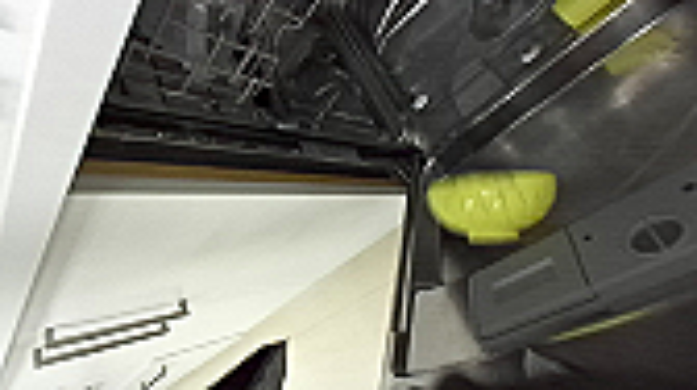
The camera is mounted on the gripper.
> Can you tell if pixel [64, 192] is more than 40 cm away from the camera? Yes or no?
no
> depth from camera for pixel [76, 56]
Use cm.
roughly 17.9 cm
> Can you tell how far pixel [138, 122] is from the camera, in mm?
roughly 342 mm
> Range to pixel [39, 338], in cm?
roughly 52.4 cm
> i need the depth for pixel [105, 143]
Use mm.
roughly 315 mm
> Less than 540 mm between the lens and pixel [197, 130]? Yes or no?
yes
